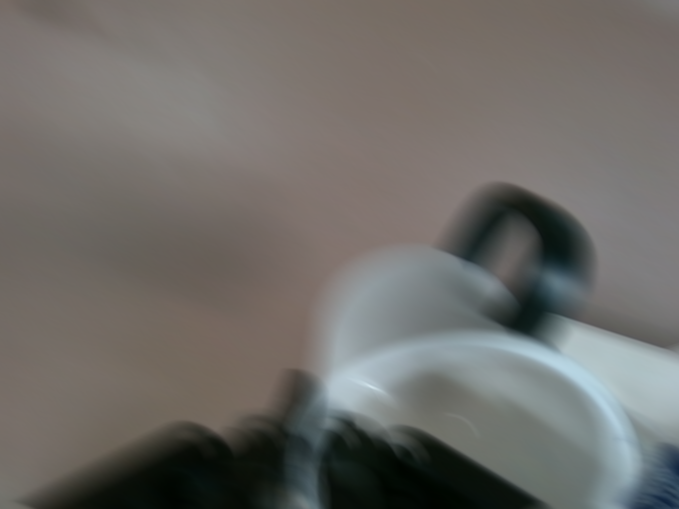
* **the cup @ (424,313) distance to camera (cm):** 11.8
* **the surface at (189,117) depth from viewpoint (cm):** 42.2
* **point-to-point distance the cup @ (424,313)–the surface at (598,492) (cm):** 7.8
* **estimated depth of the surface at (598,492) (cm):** 12.4
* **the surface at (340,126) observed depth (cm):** 42.2
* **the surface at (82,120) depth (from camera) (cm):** 42.4
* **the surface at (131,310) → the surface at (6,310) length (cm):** 14.2
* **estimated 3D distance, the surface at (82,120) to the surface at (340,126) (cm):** 26.9
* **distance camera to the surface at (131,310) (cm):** 45.8
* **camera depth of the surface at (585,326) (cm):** 45.3
